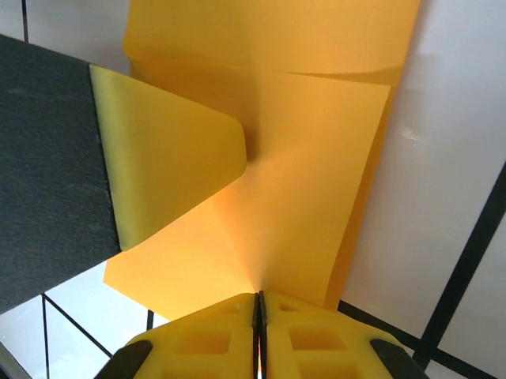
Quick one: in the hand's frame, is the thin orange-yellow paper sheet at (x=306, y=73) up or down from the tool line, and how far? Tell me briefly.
The gripper should go 64 millimetres up.

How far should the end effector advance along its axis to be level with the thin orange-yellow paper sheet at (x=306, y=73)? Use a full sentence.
Counting only the direction the gripper points, the thin orange-yellow paper sheet at (x=306, y=73) is ahead of the jaw tips by 19 millimetres.

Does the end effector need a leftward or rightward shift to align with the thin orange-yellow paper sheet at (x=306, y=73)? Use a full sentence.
With the gripper as reference, the thin orange-yellow paper sheet at (x=306, y=73) sits to the right.

